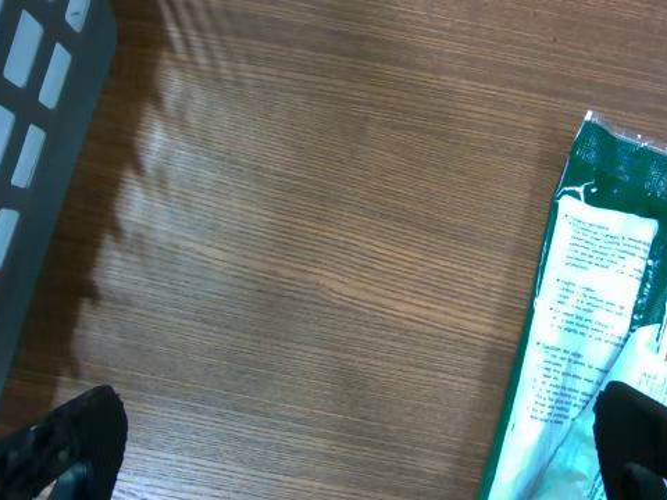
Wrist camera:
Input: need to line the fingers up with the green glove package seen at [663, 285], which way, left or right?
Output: right
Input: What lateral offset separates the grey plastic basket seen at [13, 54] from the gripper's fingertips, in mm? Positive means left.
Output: 128
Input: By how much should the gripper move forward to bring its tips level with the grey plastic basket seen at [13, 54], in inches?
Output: 4.3
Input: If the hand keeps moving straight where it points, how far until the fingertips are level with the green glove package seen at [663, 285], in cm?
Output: 12.9
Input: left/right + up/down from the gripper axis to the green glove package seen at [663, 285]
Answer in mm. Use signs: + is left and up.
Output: (-156, -45)
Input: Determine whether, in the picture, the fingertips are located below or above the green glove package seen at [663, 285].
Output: below
